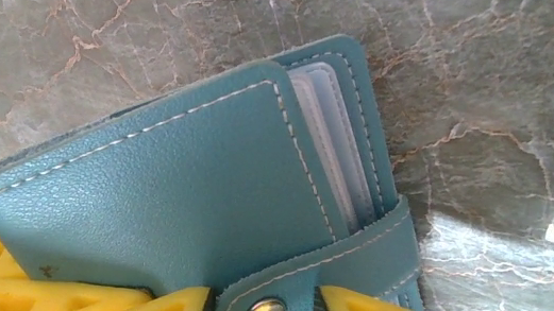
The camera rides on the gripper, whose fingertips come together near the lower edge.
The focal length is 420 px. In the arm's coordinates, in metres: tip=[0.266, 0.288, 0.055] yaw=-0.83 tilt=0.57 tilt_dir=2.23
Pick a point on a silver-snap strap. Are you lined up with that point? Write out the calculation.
Silver-snap strap: pixel (274, 305)
Spot straight below the gripper: (268, 304)
Gap right in the image ≈ 0.002 m
Gap up in the image ≈ 0.002 m
Image right, in the arm's axes = (cos(yaw), sin(yaw)) = (cos(-0.83), sin(-0.83)) = (0.675, -0.738)
Image up, in the arm's axes = (-sin(yaw), cos(yaw)) = (0.738, 0.675)
Move = gap right × image right + gap up × image up = 0.002 × (0.675, -0.738) + 0.002 × (0.738, 0.675) = (0.003, 0.000) m
New position = tip + move = (0.266, 0.288) + (0.003, 0.000) = (0.269, 0.288) m
Distance to move = √(0.003² + 0.000²) = 0.003 m
Lined up (within 0.02 m)? 0.003 < 0.02, so yes
